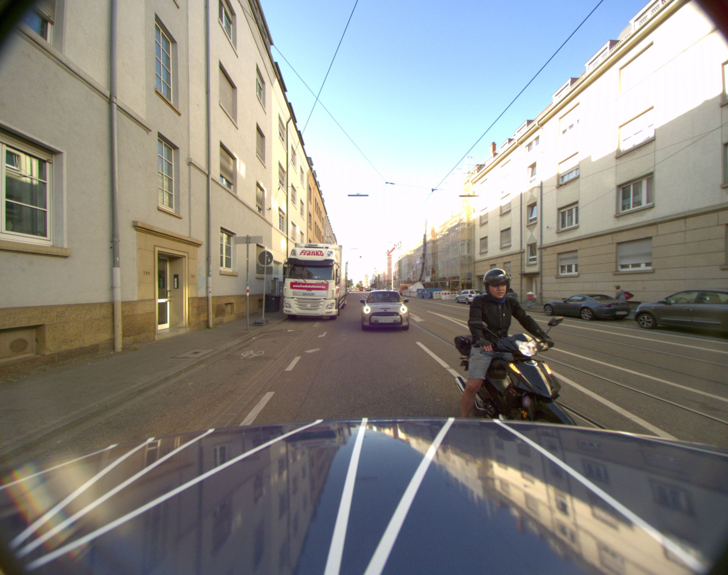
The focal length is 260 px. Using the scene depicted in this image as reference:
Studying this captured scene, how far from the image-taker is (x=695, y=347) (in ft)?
23.6

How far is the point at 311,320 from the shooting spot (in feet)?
43.4

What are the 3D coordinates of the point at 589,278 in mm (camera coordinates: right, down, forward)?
(14039, -715, 15977)

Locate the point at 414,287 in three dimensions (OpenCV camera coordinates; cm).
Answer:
(860, -54, 4480)

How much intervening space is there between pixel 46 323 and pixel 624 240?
22043 mm

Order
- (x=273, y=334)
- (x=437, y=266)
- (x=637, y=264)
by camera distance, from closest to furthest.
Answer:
(x=273, y=334) → (x=637, y=264) → (x=437, y=266)

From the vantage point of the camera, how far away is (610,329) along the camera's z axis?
412 inches

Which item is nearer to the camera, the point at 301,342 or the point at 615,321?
the point at 301,342

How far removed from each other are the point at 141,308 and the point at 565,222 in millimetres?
24832

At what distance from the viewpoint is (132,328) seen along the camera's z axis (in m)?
6.05

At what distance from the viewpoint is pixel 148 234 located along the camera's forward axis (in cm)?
637

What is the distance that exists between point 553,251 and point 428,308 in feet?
32.9

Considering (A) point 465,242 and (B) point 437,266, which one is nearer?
(A) point 465,242

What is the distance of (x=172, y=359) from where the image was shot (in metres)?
5.68

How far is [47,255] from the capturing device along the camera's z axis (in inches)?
178

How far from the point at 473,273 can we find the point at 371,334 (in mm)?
25898

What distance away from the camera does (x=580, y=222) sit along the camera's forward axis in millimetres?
16630

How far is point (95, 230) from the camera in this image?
17.1 feet

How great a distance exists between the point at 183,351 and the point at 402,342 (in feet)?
19.0

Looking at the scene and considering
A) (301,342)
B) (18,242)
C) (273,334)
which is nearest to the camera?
(18,242)

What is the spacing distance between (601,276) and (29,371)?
74.0 ft

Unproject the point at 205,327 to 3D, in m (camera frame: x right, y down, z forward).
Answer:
(-5.61, 1.30, 8.99)

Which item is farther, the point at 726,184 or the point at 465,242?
the point at 465,242
